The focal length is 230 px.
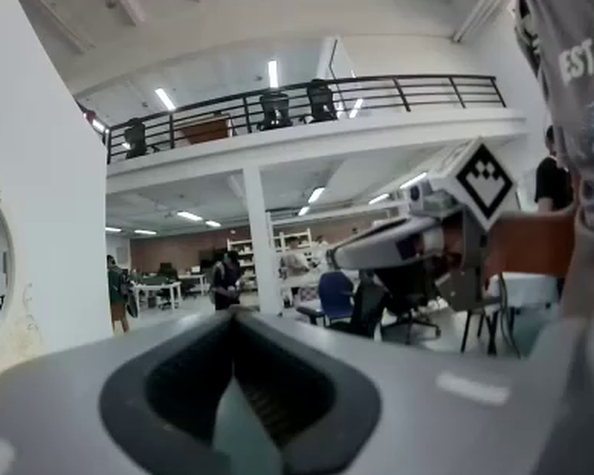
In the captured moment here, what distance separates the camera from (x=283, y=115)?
135.81 inches

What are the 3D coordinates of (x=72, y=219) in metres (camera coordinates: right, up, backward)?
(-1.149, 0.050, -0.823)

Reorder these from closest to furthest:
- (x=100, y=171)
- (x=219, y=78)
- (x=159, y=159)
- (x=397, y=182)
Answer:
(x=100, y=171)
(x=159, y=159)
(x=219, y=78)
(x=397, y=182)

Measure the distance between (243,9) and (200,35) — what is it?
1022 millimetres

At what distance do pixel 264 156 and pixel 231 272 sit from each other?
181.9cm

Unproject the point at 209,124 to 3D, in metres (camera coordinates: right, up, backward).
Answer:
(-1.315, 1.799, -3.152)

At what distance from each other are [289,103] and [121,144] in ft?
10.271

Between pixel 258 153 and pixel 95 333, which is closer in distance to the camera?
pixel 95 333

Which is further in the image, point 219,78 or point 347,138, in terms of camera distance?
point 219,78

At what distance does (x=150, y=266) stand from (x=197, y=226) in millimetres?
1861

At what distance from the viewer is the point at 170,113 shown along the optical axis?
3137 millimetres

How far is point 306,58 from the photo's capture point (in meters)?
4.434

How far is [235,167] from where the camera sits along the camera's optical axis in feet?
9.897

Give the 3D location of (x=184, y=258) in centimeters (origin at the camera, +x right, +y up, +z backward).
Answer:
(-317.5, -70.4, -606.6)

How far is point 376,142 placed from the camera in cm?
324.5

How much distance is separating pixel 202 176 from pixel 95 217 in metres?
2.135

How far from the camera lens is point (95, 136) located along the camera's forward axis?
3.275 ft

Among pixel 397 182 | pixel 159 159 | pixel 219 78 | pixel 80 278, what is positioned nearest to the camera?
pixel 80 278

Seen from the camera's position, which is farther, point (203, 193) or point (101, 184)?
point (203, 193)

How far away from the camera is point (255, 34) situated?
10.510ft

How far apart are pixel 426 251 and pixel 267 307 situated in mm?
2969

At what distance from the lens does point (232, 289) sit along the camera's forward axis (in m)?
3.407

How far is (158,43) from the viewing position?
2.874m
